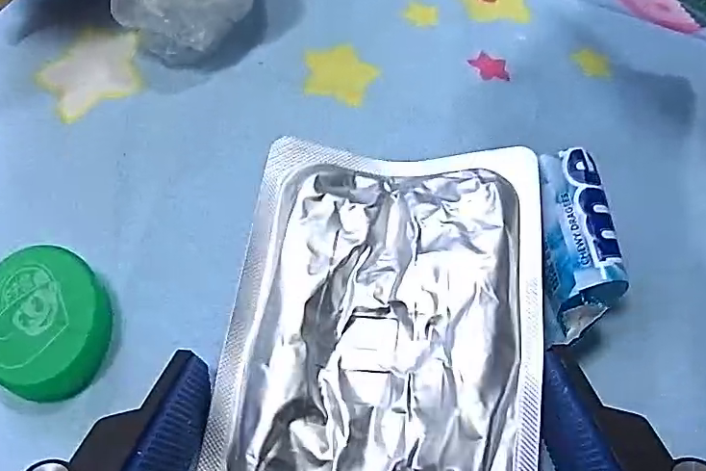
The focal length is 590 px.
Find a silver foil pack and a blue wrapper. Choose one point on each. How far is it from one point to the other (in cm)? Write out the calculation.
Silver foil pack: pixel (372, 427), depth: about 10.7 cm
Blue wrapper: pixel (581, 266), depth: about 12.7 cm
Gap across the image: about 5.4 cm
Depth gap = 12.7 - 10.7 = 2.0 cm
Distance = sqrt(gap across the image^2 + depth gap^2) = sqrt(5.4^2 + 2.0^2) = 5.8 cm
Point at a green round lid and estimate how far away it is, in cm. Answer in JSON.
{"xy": [41, 318], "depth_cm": 12.5}
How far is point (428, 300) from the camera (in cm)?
11.9
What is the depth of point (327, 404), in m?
0.110
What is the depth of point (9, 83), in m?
0.169
